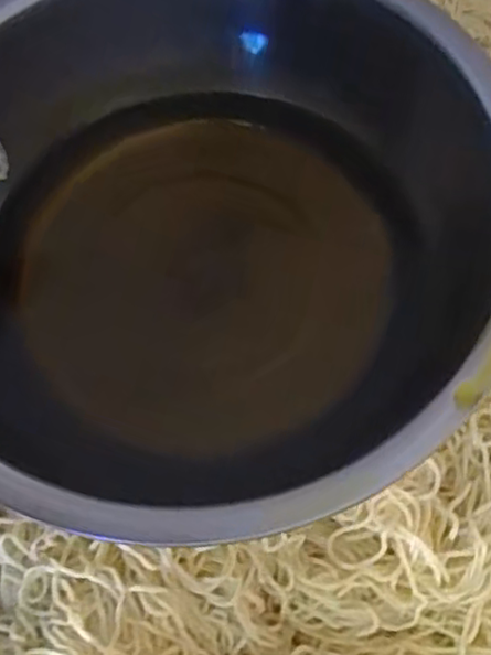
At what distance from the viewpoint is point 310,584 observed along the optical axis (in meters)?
0.403

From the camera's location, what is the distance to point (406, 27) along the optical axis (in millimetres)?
346

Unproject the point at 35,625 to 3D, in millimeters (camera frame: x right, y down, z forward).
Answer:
(-116, 164, 403)

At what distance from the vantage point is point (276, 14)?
0.379 metres

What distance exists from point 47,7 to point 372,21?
0.175 m

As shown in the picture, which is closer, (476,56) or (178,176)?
(476,56)

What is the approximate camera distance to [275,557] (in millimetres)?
410

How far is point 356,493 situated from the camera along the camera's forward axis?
0.255 metres

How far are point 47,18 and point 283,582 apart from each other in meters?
0.339

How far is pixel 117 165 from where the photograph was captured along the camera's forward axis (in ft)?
1.393

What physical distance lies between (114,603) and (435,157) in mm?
293

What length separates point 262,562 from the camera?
409mm

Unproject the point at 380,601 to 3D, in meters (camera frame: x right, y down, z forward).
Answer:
(0.074, 0.150, 0.400)

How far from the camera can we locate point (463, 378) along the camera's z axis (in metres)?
0.271

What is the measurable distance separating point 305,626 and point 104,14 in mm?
360

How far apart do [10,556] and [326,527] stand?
184 millimetres

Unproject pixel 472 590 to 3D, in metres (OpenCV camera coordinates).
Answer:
(0.123, 0.141, 0.392)

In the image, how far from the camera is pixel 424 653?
0.395m

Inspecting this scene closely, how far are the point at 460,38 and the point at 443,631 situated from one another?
307 millimetres
